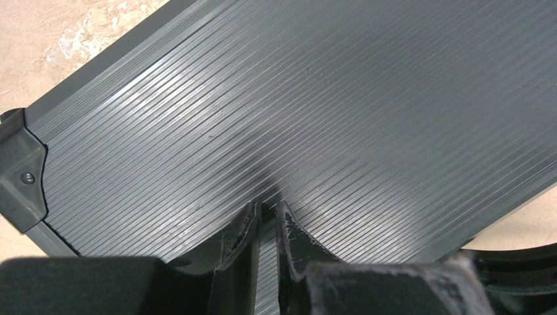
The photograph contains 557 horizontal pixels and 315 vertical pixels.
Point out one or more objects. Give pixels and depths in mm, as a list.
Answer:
- case [329, 105]: 143 mm

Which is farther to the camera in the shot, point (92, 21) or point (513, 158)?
point (92, 21)

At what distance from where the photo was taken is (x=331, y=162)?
14.9 cm

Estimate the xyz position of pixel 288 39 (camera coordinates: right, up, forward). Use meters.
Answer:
(0.003, 0.058, 0.135)

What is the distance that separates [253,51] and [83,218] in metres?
0.12

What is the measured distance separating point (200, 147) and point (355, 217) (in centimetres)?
9.2

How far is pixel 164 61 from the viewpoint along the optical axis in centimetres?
13.3

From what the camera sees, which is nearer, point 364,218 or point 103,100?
point 103,100

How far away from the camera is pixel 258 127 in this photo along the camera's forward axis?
5.62 inches

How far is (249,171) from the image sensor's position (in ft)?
0.48

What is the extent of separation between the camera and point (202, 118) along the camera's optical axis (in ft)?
0.46

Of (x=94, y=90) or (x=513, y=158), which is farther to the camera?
(x=513, y=158)

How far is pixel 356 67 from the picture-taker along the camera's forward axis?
141 millimetres

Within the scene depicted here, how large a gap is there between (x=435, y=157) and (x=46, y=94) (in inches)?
7.91

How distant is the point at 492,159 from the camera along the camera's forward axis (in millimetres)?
156

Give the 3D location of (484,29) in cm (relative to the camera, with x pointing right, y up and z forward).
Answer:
(10.2, 6.6, 14.1)

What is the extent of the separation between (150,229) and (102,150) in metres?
0.05

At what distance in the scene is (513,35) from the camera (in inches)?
5.62
